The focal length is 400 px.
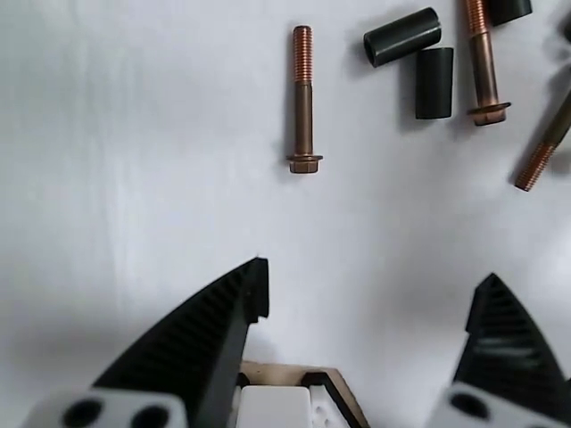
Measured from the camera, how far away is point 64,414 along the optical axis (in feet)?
0.231

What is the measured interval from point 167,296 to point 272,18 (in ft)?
0.549

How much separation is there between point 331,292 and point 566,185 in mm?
147

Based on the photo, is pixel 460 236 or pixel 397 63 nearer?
pixel 397 63

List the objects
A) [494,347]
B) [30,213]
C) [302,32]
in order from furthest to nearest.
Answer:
[30,213] → [302,32] → [494,347]

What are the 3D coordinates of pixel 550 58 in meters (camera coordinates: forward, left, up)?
(0.212, -0.140, 0.082)

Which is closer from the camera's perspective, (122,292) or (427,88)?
(427,88)

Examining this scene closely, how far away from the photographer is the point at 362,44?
0.210 meters

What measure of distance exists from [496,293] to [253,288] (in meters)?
0.067

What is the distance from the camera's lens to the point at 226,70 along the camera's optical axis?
8.38 inches

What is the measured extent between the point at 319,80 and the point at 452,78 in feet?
0.225

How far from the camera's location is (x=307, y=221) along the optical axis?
0.233 meters

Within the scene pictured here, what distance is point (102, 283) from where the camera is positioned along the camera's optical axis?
0.242 m

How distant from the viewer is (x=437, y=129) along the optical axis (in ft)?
0.725

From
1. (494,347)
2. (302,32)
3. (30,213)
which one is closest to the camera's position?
(494,347)

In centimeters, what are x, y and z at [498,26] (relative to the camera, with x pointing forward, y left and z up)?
(20.8, -11.0, 9.7)

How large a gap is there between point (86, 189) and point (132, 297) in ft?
0.226

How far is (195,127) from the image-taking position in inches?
8.65

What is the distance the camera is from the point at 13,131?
21.9 centimetres

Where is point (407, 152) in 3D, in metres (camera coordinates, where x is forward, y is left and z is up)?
(0.224, -0.067, 0.035)

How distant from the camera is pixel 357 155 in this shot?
224mm

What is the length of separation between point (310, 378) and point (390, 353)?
52mm
